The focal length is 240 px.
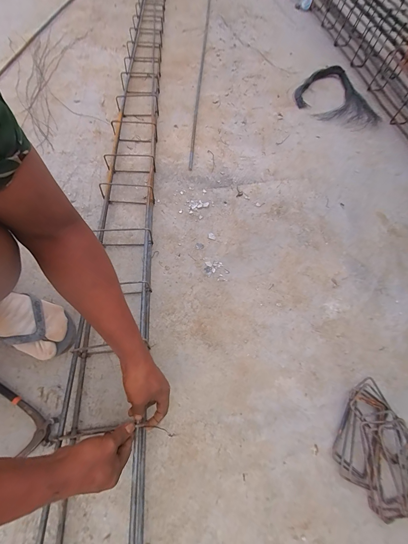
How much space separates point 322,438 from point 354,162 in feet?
2.901

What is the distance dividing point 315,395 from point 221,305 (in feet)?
0.901

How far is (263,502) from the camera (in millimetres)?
421

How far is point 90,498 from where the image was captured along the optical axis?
0.411m

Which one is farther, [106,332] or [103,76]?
[103,76]

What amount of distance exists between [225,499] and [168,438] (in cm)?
14.0

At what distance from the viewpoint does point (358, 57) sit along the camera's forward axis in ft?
4.266

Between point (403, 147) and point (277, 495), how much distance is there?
47.17 inches

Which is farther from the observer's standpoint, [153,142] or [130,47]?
[130,47]

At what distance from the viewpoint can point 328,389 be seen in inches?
20.04

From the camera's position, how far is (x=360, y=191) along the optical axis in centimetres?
79.5

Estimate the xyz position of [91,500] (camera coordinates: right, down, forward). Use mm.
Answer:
(-194, 394, 410)

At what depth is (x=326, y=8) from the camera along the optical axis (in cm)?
166.2

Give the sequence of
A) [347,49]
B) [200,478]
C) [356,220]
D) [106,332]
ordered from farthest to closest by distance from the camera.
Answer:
1. [347,49]
2. [356,220]
3. [200,478]
4. [106,332]

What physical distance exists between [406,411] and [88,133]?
48.61 inches

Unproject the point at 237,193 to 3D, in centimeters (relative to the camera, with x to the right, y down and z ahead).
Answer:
(10.7, -25.3, 76.3)

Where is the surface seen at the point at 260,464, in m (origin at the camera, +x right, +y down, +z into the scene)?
(0.106, 0.361, 0.445)

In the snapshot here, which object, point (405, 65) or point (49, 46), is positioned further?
point (49, 46)

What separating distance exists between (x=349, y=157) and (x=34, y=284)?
109.2cm

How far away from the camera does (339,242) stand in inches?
27.16

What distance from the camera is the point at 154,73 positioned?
3.562ft

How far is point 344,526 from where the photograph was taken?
1.357 ft

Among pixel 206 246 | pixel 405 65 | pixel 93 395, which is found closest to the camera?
pixel 93 395
